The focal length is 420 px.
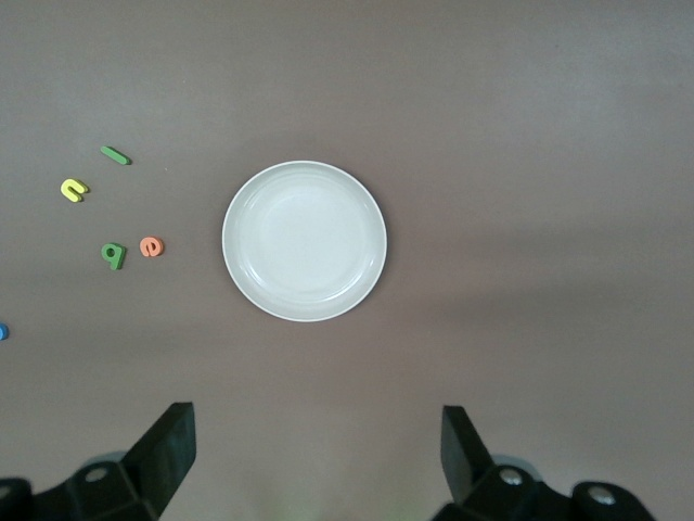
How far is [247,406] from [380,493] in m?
0.24

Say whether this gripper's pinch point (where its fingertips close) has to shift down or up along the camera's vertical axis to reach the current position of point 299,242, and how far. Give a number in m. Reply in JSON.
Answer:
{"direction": "up", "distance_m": 0.084}

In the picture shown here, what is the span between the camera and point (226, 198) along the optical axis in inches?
20.34

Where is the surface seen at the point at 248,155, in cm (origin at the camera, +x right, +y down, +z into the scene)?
(-12.1, -12.8, 50.4)

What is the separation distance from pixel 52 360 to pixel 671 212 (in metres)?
0.83

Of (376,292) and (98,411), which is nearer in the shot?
(376,292)

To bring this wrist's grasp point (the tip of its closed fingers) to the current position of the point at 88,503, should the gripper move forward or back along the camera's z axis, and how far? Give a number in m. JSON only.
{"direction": "back", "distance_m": 0.068}

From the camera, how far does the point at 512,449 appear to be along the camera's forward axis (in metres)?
0.60

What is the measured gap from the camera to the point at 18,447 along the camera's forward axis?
596 millimetres

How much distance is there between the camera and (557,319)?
0.56 m

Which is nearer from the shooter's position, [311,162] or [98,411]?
[311,162]

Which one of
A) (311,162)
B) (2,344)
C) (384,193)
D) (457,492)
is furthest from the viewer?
(2,344)

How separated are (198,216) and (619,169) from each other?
1.715ft

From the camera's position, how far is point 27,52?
0.47 m

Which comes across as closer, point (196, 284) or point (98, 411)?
point (196, 284)

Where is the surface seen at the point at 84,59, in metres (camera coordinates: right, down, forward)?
(-0.304, -0.232, 0.476)

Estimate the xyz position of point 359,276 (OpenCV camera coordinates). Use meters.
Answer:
(0.012, 0.018, 0.530)

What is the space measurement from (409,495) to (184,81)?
63.8cm

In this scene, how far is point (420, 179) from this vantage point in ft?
1.68

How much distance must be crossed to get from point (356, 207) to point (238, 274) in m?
0.17

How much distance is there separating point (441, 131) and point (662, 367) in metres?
0.45

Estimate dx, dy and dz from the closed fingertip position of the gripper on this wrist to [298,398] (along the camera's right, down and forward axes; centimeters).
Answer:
(-6.0, 13.0, 41.8)

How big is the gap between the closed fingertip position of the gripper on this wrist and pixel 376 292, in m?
0.39

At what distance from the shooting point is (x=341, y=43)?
1.556 ft

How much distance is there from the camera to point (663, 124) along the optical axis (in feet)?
1.64

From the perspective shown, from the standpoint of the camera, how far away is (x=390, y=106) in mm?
491

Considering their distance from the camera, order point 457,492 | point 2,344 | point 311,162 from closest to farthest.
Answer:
point 457,492, point 311,162, point 2,344
